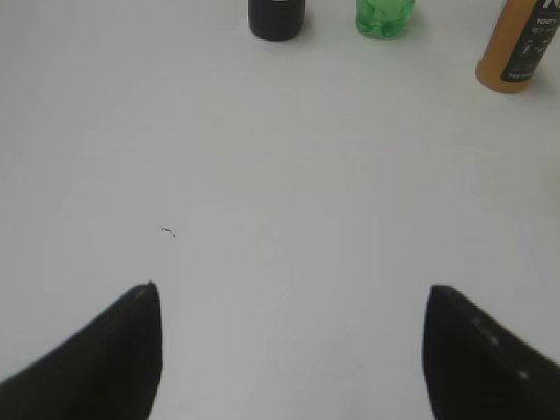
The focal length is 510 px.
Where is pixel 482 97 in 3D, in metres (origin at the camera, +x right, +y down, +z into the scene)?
(0.188, -0.104, 0.475)

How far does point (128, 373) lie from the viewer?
0.100 metres

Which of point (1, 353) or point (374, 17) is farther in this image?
point (374, 17)

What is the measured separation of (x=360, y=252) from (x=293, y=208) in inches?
2.39

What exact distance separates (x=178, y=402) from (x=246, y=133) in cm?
22.3

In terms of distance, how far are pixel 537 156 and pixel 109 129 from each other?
0.360 m

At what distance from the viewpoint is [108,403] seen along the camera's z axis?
9.2 cm

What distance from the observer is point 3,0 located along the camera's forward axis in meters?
0.525

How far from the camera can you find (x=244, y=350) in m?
0.323

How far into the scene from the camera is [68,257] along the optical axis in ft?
1.175

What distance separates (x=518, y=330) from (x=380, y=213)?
120 millimetres

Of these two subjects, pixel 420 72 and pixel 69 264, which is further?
pixel 420 72

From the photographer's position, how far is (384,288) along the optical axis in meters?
0.351

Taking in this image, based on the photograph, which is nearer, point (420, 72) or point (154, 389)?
point (154, 389)

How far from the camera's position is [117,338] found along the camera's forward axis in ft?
0.312

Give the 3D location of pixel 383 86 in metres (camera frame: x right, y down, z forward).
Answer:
(0.098, -0.116, 0.480)

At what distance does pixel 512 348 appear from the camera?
0.089 m

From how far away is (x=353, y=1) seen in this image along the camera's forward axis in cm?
57.0

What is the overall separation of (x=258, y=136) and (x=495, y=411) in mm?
367

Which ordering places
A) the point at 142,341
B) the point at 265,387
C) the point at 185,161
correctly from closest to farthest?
the point at 142,341 → the point at 265,387 → the point at 185,161

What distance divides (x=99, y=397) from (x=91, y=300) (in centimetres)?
27.1

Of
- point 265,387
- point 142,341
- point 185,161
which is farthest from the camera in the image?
point 185,161

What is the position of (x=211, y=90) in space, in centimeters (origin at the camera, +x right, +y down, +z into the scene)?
(-6.3, -11.0, 46.8)
